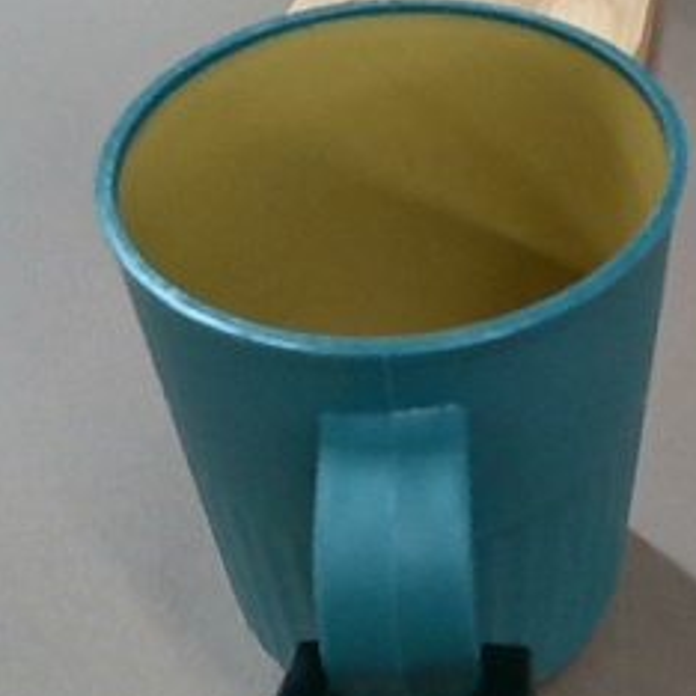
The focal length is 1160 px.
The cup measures 0.07 meters across.
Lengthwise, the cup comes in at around 0.11 meters.
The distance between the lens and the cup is 0.21 meters.
